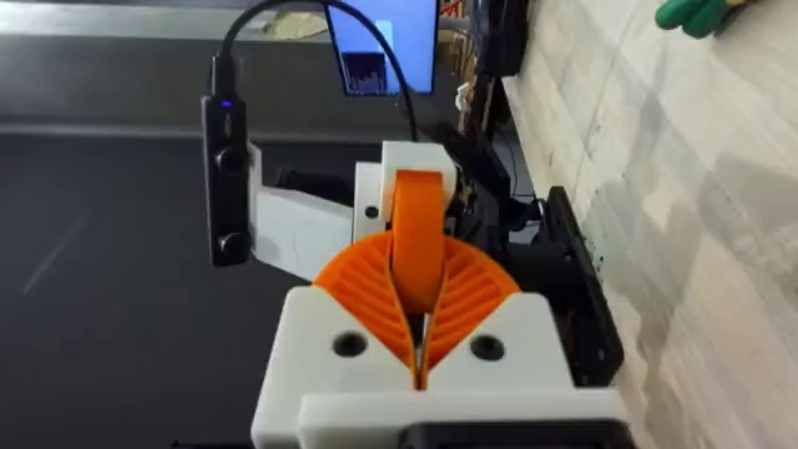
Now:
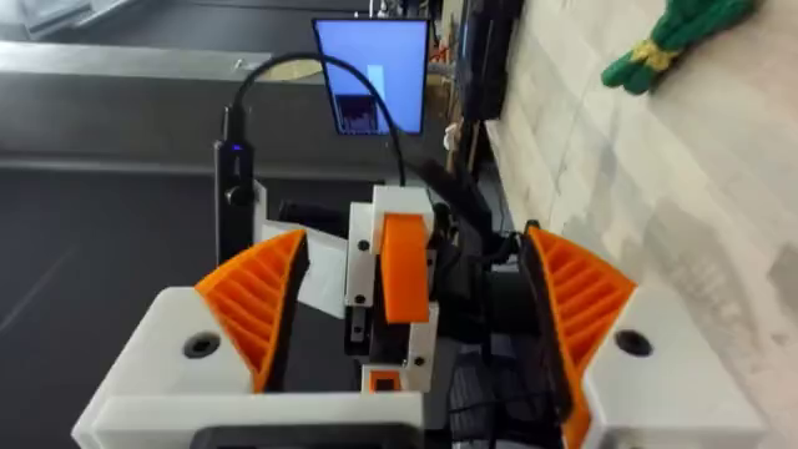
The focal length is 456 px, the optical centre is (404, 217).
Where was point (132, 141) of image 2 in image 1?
[137, 105]
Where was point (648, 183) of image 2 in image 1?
[706, 141]
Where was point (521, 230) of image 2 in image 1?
[544, 197]
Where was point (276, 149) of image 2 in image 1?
[282, 112]
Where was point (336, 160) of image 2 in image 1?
[343, 123]
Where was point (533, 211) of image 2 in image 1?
[557, 176]
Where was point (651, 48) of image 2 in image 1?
out of view
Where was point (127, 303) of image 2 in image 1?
[140, 268]
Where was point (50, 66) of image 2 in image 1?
[50, 28]
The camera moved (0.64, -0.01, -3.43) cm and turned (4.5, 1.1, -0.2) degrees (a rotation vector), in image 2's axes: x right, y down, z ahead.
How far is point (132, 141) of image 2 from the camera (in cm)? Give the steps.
In image 1: (137, 105)
Lens distortion: small
Without the rotation = (137, 105) rotated by (-4.5, -1.1, 0.2) degrees = (130, 140)
Shift in x = 130 - 132 = -2 px, too small to triangulate
Depth by eye ~ 313.8 cm
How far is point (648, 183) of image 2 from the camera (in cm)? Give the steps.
In image 1: (706, 141)
Lens distortion: small
Without the rotation = (706, 141) rotated by (-4.5, -1.1, 0.2) degrees = (691, 179)
Shift in x = 691 - 648 = 43 px
Pixels from centre = 691 - 404 = 287 px
Depth = (focal length * move right - pixels from centre * move ahead) / shift = (456 * 0.64 - 287 * (-3.43)) / 43 = (291.84 - (-984.41)) / 43 = 1276.25 / 43 = 29.7 cm
